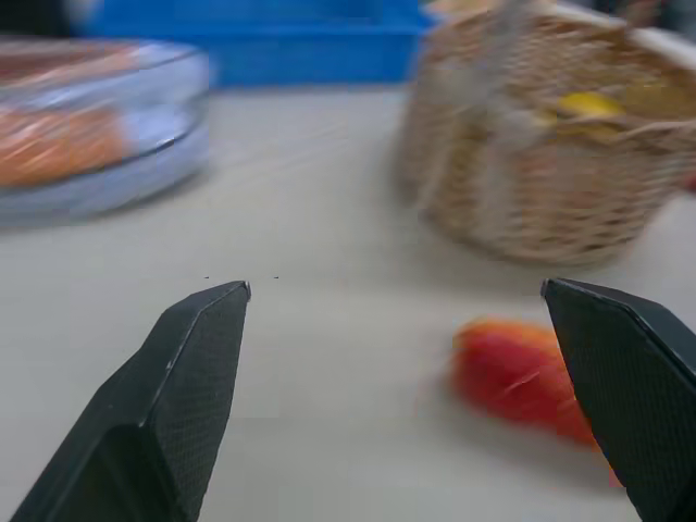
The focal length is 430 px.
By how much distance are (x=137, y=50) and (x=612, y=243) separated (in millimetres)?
347

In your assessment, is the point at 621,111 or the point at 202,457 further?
the point at 621,111

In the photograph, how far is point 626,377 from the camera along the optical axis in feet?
0.232

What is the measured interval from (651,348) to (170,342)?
0.244ft

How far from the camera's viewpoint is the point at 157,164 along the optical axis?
293 millimetres

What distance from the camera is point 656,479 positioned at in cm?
6.4

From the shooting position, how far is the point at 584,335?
0.275ft

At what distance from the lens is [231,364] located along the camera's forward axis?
0.283 ft

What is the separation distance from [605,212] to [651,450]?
0.220 metres

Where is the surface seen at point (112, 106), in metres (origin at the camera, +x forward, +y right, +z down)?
(0.286, -0.157, -0.106)

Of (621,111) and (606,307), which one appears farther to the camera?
(621,111)

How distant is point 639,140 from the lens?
220mm

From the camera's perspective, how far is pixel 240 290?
9.4cm

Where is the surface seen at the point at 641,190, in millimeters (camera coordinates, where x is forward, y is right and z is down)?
(239, 166, -41)

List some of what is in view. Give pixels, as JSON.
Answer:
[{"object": "mango", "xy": [521, 375]}]

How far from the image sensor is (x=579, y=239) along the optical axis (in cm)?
26.7

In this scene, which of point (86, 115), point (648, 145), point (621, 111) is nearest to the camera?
point (648, 145)
